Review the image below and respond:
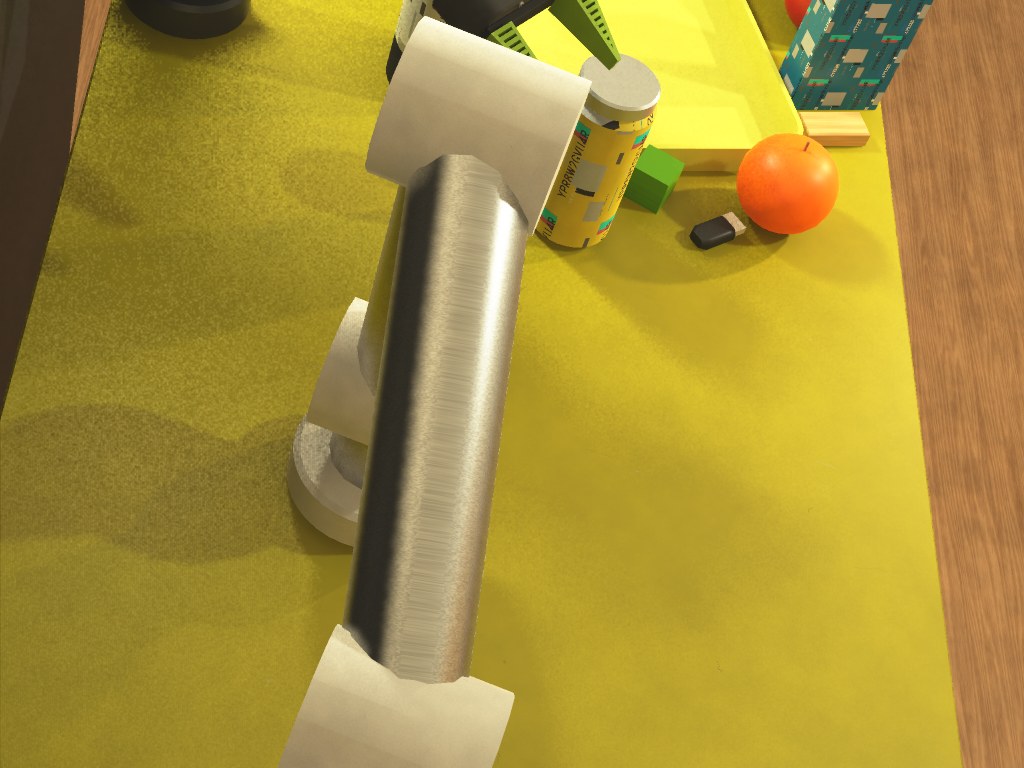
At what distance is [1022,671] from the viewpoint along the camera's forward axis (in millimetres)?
2289

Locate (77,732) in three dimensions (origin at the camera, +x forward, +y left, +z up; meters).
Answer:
(1.158, 0.259, -0.208)

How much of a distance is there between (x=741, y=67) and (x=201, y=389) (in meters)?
0.622

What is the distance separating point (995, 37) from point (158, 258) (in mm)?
2012

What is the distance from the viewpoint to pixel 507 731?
123.1 cm

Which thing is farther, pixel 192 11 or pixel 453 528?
pixel 192 11

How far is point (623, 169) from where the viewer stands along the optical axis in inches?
57.20

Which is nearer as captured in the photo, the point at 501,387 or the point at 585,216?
the point at 501,387

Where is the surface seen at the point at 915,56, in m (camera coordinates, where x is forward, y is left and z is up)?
(2.993, -0.623, 0.505)

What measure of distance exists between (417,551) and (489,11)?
45.8cm

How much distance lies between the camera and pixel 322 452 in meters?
1.289

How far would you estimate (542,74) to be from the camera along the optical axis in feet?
3.266

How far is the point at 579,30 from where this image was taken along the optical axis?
52.08 inches

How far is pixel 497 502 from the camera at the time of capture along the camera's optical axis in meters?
1.343

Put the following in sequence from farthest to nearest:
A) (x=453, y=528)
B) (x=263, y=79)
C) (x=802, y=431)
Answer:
(x=263, y=79)
(x=802, y=431)
(x=453, y=528)

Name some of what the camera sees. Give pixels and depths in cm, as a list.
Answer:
- plug (717, 231): 155.1 cm
- jar (601, 152): 143.1 cm

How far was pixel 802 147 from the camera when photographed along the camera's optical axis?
1.543 metres

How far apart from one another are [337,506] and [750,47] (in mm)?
671
